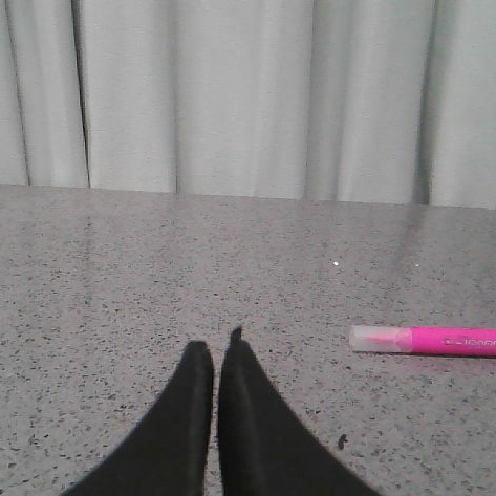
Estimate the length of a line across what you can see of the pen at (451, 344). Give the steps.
Actual size ≈ 1.7 cm
Endpoints: (451, 355), (452, 327)
Size in pixels = √((452 − 451)² + (355 − 327)²) = 28 px
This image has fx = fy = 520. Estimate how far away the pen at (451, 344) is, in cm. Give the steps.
Distance = focal length × actual size ÷ size in pixels = 520 × 1.7 ÷ 28 = 31.6 cm
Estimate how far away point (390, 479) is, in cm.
22.2
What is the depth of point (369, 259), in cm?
46.1
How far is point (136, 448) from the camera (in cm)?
7.2
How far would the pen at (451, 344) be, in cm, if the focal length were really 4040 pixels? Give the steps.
Distance = focal length × actual size ÷ size in pixels = 4040 × 1.7 ÷ 28 = 245.3 cm
